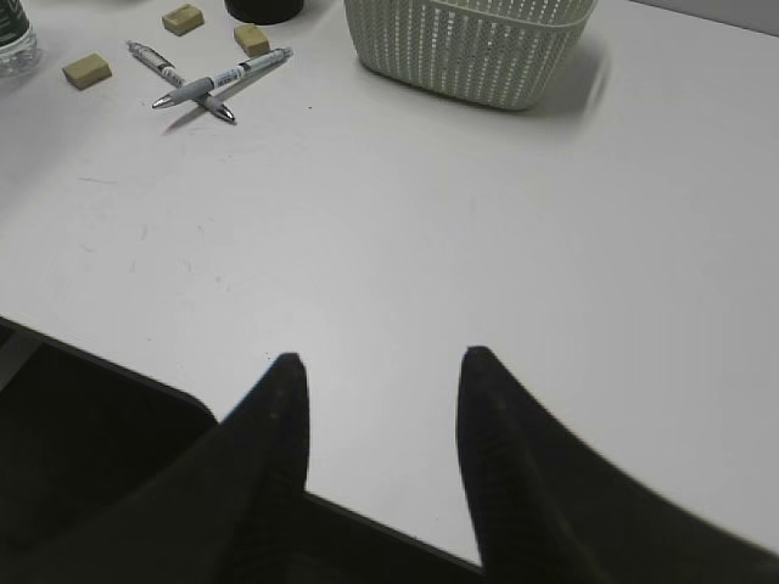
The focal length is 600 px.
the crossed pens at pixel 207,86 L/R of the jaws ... left
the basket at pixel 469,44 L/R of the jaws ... right
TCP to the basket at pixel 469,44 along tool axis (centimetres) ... 40.2
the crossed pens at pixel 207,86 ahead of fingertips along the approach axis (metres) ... 0.419
